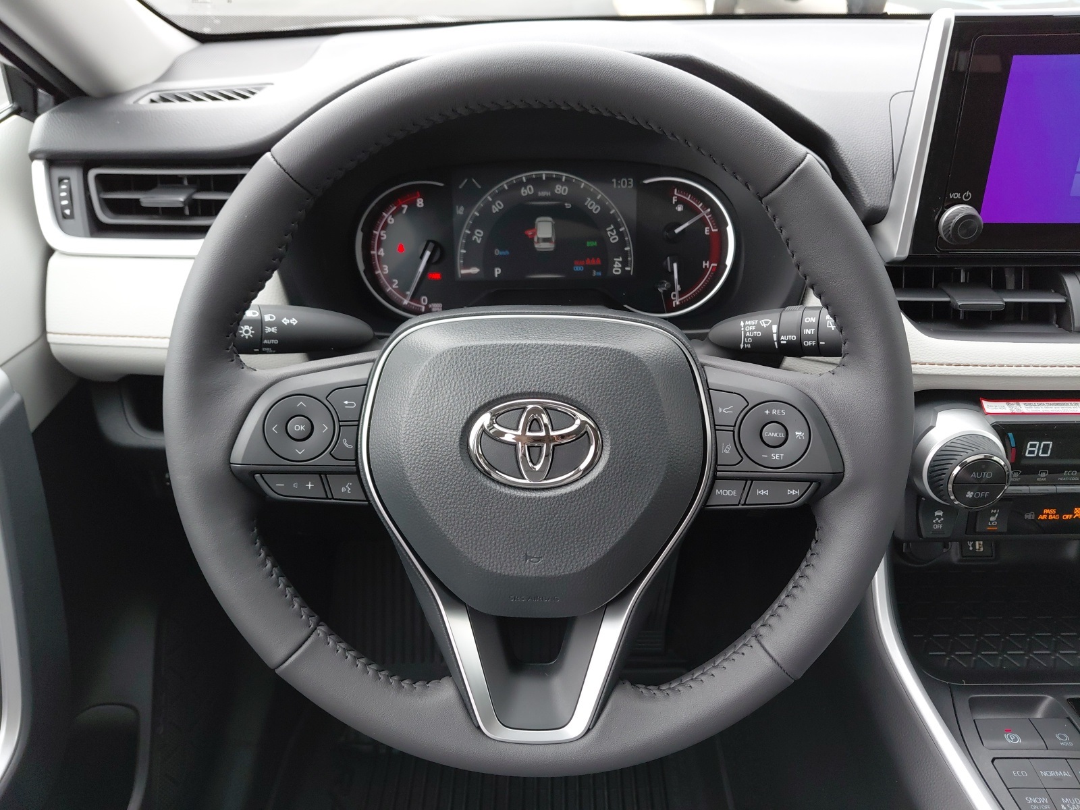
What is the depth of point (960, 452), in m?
0.498
